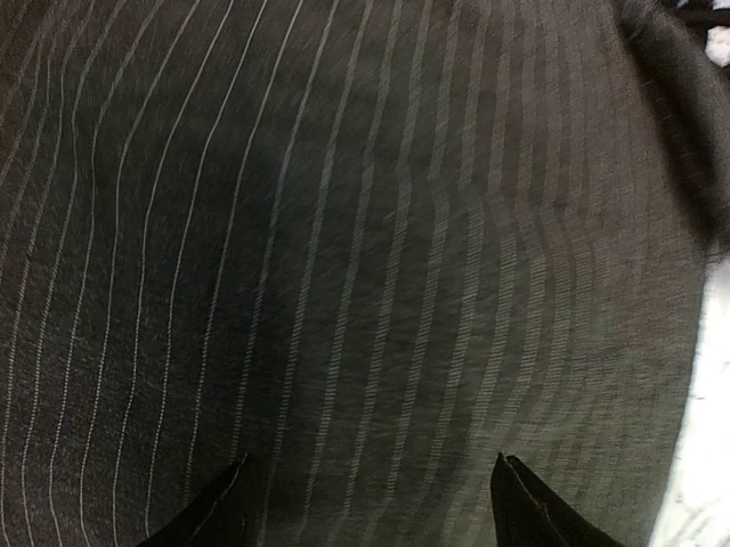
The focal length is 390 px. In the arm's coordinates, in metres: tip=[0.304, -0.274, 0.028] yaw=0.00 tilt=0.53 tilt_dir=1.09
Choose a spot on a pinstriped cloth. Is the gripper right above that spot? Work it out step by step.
Pinstriped cloth: at (371, 245)
Going straight down, the gripper lands at: (359, 454)
Error right in the image ≈ 0.005 m
Error up in the image ≈ 0.065 m
Image right, in the arm's axes = (cos(yaw), sin(yaw)) = (cos(0.00), sin(0.00)) = (1.000, 0.000)
Image up, in the arm's axes = (-sin(yaw), cos(yaw)) = (0.000, 1.000)
Move = error right × image right + error up × image up = 0.005 × (1.000, 0.000) + 0.065 × (0.000, 1.000) = (0.005, 0.065) m
New position = tip + move = (0.304, -0.274) + (0.005, 0.065) = (0.309, -0.209) m
Length of the move = √(0.005² + 0.065²) = 0.065 m
Lined up (within 0.02 m)? 0.065 ≥ 0.02, so no
